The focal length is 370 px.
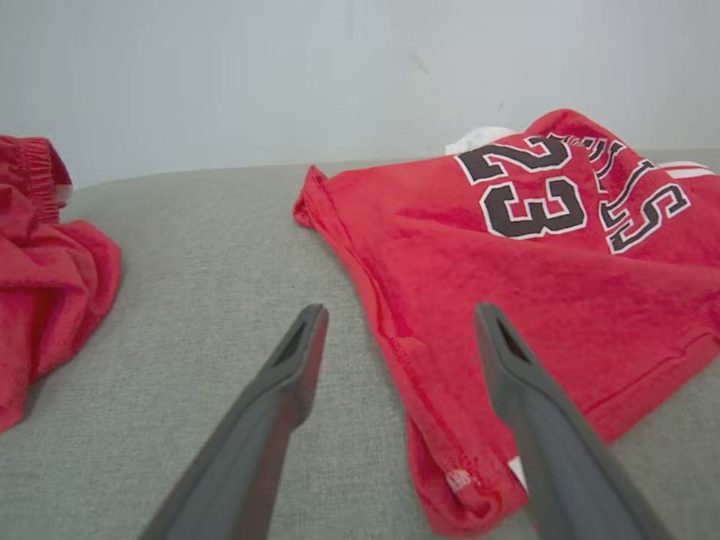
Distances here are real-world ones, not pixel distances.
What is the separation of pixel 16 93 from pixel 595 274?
86.2 centimetres

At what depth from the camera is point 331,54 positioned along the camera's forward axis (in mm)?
589

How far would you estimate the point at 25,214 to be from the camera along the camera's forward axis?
0.749 ft

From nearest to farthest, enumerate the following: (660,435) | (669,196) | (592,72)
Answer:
(660,435)
(669,196)
(592,72)

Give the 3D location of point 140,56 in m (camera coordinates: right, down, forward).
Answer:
(-0.346, -0.337, 0.585)

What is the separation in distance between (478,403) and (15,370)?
0.22 m

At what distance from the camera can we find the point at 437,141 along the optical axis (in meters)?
0.68

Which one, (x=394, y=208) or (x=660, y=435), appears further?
(x=394, y=208)

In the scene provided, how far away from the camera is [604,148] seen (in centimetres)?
27.2

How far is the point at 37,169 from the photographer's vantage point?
0.26 m

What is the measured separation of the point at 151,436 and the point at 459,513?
0.14 m

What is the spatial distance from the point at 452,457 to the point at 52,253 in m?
0.24

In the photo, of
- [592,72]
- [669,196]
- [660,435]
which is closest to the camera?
[660,435]

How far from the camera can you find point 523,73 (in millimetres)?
614

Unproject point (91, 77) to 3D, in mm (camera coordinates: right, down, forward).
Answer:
(-433, -311, 601)

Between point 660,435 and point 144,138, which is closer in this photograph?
point 660,435

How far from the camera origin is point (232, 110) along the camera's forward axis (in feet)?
2.09

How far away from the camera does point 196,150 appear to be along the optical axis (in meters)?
0.68

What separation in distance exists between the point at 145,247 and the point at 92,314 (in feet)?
0.27

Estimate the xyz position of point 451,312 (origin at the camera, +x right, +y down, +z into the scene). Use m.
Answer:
(0.050, 0.023, 0.200)

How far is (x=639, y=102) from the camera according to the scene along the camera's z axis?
0.65 metres

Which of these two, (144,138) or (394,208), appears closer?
(394,208)

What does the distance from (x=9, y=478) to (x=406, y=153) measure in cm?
66.2
